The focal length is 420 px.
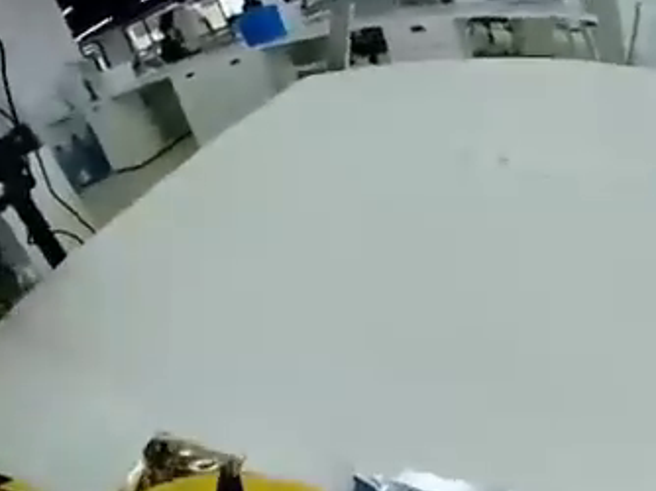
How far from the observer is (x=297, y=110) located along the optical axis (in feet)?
2.442

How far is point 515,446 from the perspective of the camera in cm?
16.7

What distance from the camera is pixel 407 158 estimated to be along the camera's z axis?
1.491 ft

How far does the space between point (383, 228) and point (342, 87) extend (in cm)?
56.9

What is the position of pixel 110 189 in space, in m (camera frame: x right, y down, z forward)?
(-1.698, -0.485, 2.959)

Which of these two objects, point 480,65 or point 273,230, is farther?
point 480,65

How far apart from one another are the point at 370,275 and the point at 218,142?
0.499 m

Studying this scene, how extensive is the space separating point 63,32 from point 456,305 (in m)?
4.284

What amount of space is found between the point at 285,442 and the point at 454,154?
356 millimetres

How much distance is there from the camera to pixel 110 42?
4.162m

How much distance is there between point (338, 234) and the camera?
1.156 feet

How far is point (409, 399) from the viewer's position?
8.06 inches

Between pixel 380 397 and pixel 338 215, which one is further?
pixel 338 215

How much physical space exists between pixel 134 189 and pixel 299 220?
9.065 ft

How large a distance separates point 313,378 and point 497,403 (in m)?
0.106

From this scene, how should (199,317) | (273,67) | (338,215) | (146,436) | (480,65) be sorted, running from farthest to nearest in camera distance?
(273,67) → (480,65) → (338,215) → (199,317) → (146,436)

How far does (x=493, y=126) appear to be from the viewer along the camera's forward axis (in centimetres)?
48.9

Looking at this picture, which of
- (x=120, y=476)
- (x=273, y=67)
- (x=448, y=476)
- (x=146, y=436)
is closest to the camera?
(x=448, y=476)

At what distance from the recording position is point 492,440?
0.568 feet

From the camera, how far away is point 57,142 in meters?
3.153

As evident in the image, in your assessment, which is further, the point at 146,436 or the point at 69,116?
the point at 69,116

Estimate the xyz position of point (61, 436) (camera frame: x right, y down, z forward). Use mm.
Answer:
(-176, 130, 216)

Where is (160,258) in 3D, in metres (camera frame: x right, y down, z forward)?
(-0.168, 0.011, 0.393)
